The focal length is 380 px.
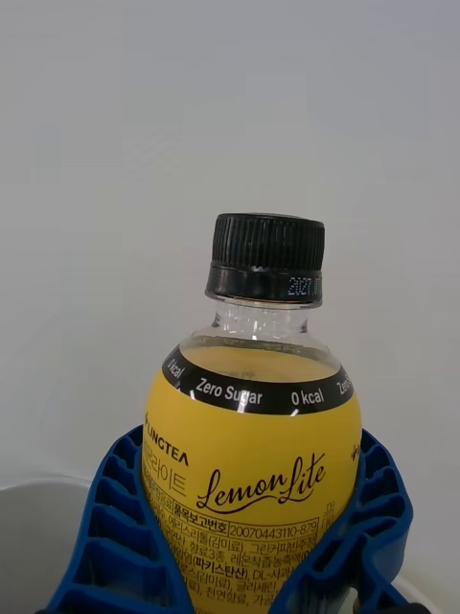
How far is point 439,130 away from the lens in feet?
0.961

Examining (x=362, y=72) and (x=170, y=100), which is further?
(x=170, y=100)

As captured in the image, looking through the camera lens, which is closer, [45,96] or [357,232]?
[357,232]

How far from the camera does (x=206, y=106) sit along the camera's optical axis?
31.4 centimetres

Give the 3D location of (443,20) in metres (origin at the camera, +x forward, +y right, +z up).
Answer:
(0.287, 0.165, 0.220)

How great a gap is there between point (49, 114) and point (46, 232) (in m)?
0.104

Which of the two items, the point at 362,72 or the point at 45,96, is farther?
the point at 45,96

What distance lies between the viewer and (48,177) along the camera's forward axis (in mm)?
335

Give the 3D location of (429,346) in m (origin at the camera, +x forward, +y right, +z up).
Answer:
(0.307, 0.165, -0.032)

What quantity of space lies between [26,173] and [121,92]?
4.41 inches

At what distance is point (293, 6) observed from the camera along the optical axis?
0.299 m

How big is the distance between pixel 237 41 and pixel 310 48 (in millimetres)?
60

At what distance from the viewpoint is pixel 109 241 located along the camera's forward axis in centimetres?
33.4

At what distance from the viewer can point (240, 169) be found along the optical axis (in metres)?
0.315

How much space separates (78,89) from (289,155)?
0.637 ft

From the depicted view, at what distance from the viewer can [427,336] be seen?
308 mm

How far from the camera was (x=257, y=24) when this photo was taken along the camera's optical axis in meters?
0.303
